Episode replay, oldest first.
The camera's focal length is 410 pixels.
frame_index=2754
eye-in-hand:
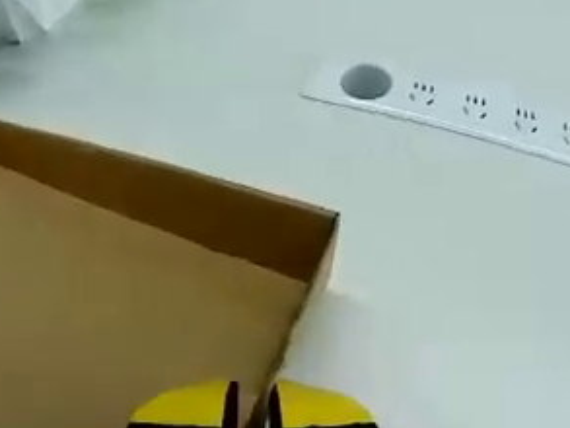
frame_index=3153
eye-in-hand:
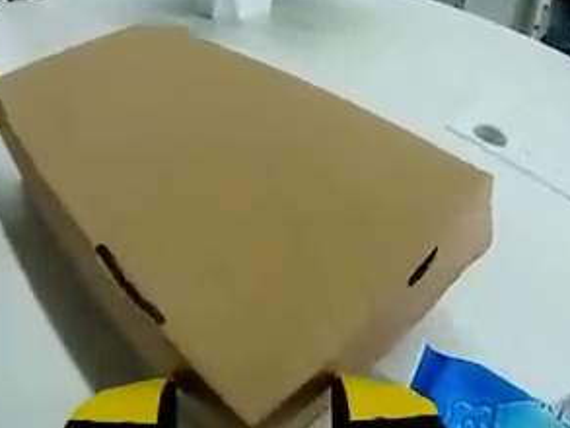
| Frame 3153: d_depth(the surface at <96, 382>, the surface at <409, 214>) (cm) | 3.5 |
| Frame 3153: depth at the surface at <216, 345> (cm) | 10.5 |
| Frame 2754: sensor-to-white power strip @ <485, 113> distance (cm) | 27.3 |
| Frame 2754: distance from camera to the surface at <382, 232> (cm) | 23.4 |
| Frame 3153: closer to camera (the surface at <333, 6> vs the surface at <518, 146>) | surface at <518, 146> |
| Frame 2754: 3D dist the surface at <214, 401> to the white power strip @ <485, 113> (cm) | 27.2 |
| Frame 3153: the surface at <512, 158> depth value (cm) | 36.1 |
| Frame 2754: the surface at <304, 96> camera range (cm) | 30.2 |
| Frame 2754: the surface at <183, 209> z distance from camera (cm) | 20.8 |
